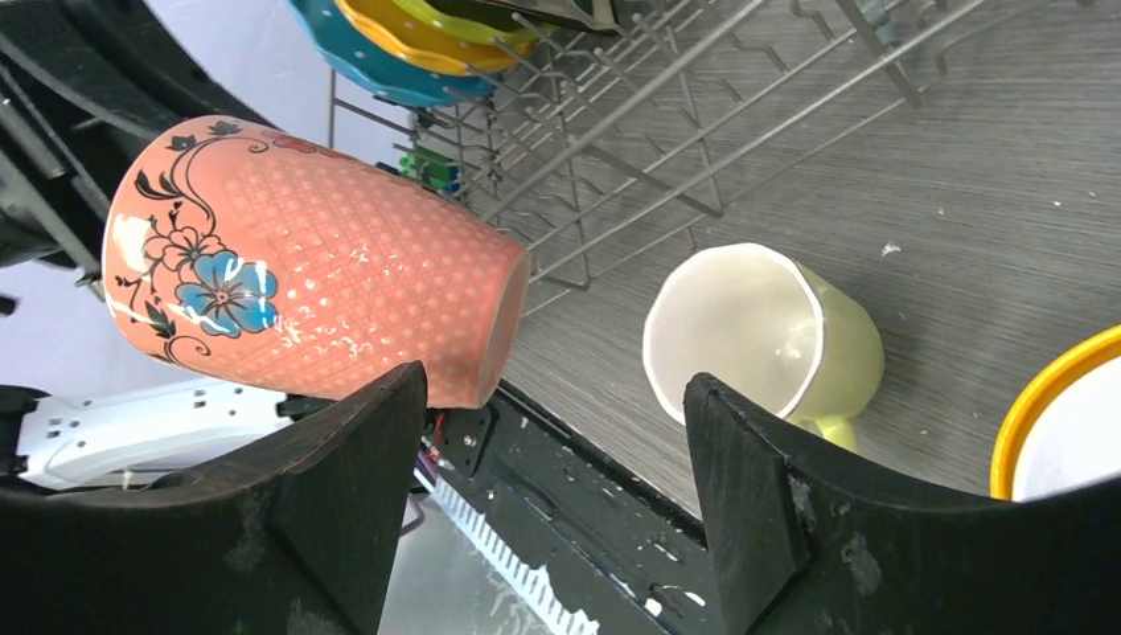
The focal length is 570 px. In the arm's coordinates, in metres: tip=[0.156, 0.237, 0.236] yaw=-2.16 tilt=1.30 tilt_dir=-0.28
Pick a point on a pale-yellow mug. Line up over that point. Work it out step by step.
Pale-yellow mug: pixel (752, 323)
Spot straight below the gripper: (868, 434)
Gap right in the image: about -0.031 m
Gap up in the image: about 0.057 m
Image right, in the arm's axes = (cos(yaw), sin(yaw)) = (cos(-2.16), sin(-2.16)) = (-0.556, -0.831)
Image up, in the arm's axes = (-sin(yaw), cos(yaw)) = (0.831, -0.556)
Move = gap right * image right + gap up * image up = -0.031 * (-0.556, -0.831) + 0.057 * (0.831, -0.556) = (0.065, -0.006) m
New position = tip + move = (0.156, 0.237) + (0.065, -0.006) = (0.221, 0.231) m
Distance to move = sqrt(0.065^2 + (-0.006)^2) = 0.065 m
Lined up before the move (within 0.02 m)? 0.065 >= 0.02, so no
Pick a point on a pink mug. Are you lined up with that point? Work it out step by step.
Pink mug: pixel (302, 274)
Spot straight below the gripper: (868, 434)
Gap right in the image: about -0.035 m
Gap up in the image: about 0.026 m
Image right, in the arm's axes = (cos(yaw), sin(yaw)) = (cos(-2.16), sin(-2.16)) = (-0.556, -0.831)
Image up, in the arm's axes = (-sin(yaw), cos(yaw)) = (0.831, -0.556)
Move = gap right * image right + gap up * image up = -0.035 * (-0.556, -0.831) + 0.026 * (0.831, -0.556) = (0.041, 0.015) m
New position = tip + move = (0.156, 0.237) + (0.041, 0.015) = (0.197, 0.252) m
Distance to move = sqrt(0.041^2 + 0.015^2) = 0.044 m
Lined up (within 0.02 m)? 0.044 >= 0.02, so no
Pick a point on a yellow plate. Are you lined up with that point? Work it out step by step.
Yellow plate: pixel (406, 36)
Spot straight below the gripper: (868, 434)
Gap right in the image: about -0.227 m
Gap up in the image: about 0.297 m
Image right, in the arm's axes = (cos(yaw), sin(yaw)) = (cos(-2.16), sin(-2.16)) = (-0.556, -0.831)
Image up, in the arm's axes = (-sin(yaw), cos(yaw)) = (0.831, -0.556)
Move = gap right * image right + gap up * image up = -0.227 * (-0.556, -0.831) + 0.297 * (0.831, -0.556) = (0.373, 0.024) m
New position = tip + move = (0.156, 0.237) + (0.373, 0.024) = (0.529, 0.261) m
Distance to move = sqrt(0.373^2 + 0.024^2) = 0.374 m
Lined up (within 0.02 m)? 0.374 >= 0.02, so no
